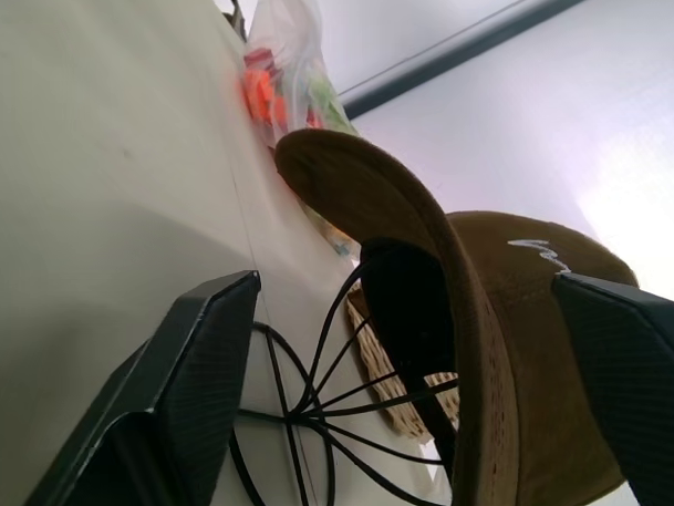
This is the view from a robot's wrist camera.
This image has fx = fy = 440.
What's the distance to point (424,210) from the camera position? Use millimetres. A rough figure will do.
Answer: 103 mm
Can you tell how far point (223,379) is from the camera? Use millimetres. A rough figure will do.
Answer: 77 mm
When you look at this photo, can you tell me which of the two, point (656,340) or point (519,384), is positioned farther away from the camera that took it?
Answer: point (519,384)
